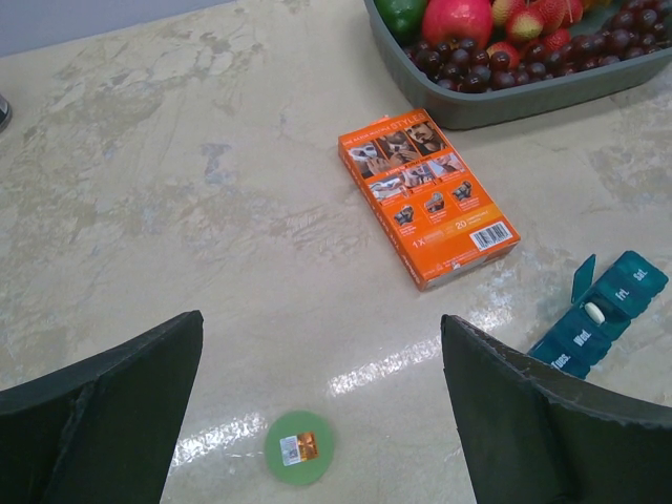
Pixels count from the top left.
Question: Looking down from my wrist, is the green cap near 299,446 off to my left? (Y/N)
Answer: Y

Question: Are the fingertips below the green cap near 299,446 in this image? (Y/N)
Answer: N

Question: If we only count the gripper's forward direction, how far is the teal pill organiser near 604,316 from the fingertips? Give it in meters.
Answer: About 0.101 m

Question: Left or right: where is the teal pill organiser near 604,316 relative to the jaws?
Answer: Right

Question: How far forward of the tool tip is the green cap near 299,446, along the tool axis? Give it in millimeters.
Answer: About 12 mm

